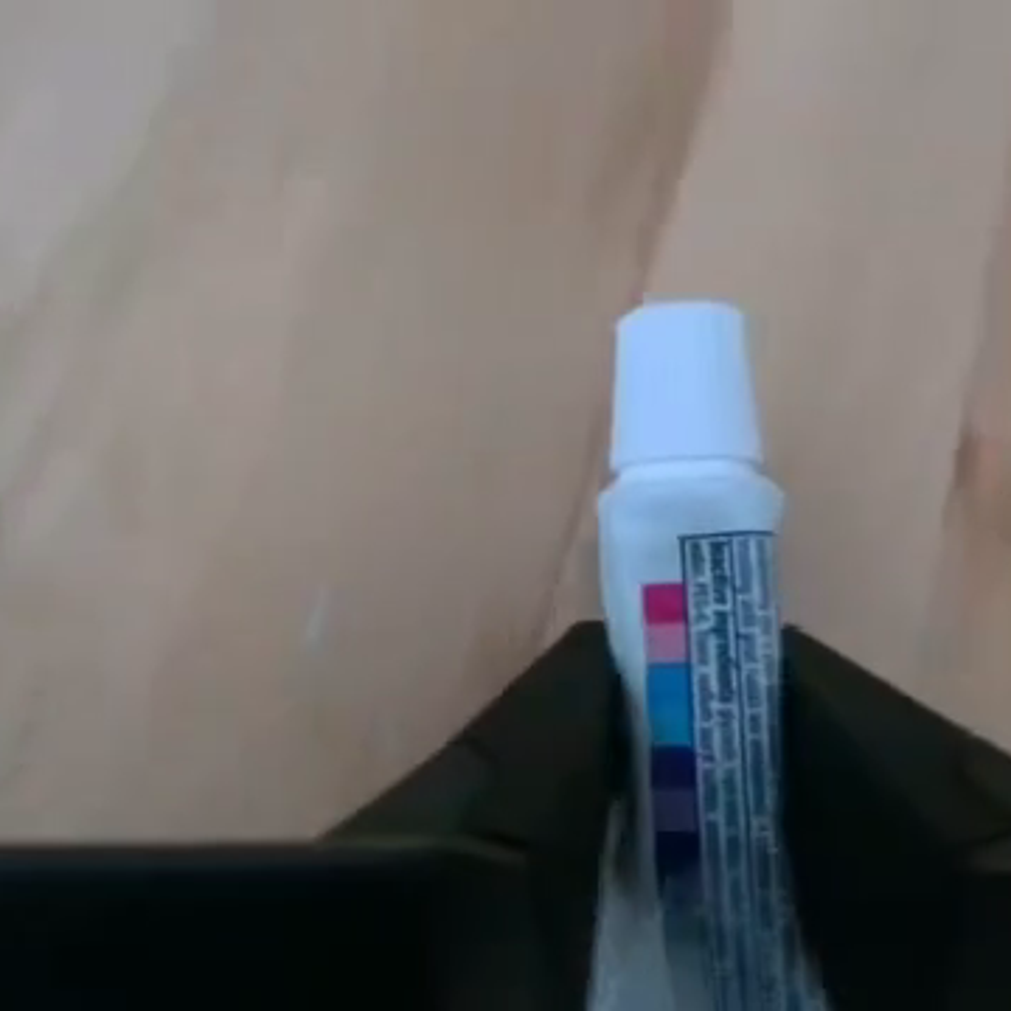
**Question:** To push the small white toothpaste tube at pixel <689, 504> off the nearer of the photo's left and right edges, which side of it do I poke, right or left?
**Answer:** Left.

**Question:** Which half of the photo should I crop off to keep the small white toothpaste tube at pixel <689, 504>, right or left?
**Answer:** Left.

